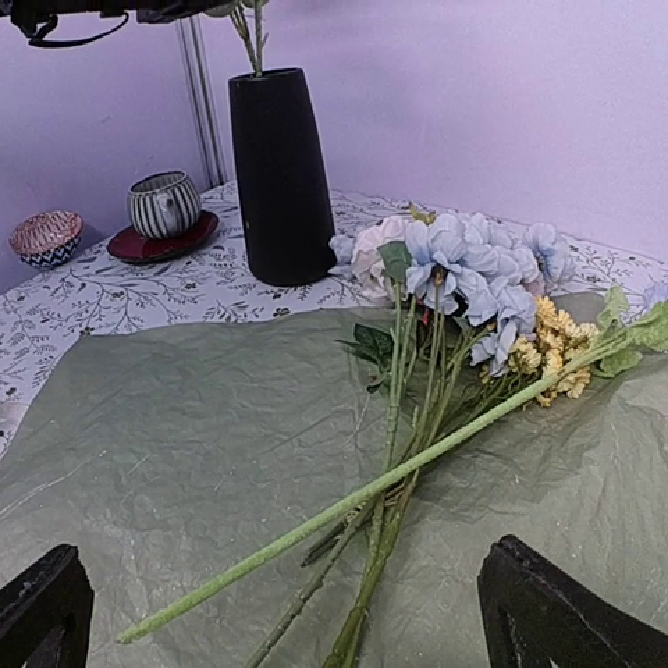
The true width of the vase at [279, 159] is 8 cm.
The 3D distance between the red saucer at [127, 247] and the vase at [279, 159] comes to 29 cm.
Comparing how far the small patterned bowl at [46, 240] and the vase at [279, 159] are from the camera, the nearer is the vase.
